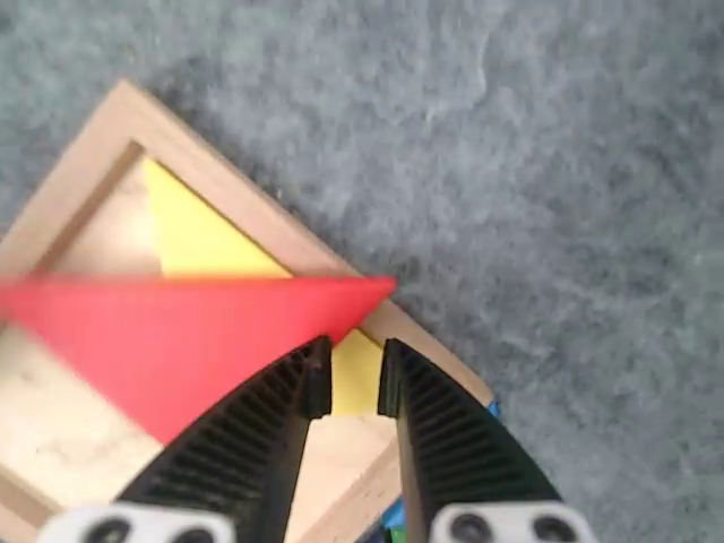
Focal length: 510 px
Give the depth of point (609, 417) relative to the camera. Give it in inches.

5.9in.

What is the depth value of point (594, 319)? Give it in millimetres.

143mm.

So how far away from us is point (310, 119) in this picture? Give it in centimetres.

13.1cm.

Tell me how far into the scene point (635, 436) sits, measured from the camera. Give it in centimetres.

15.0cm.

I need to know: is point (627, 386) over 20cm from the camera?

No.

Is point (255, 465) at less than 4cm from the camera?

No.

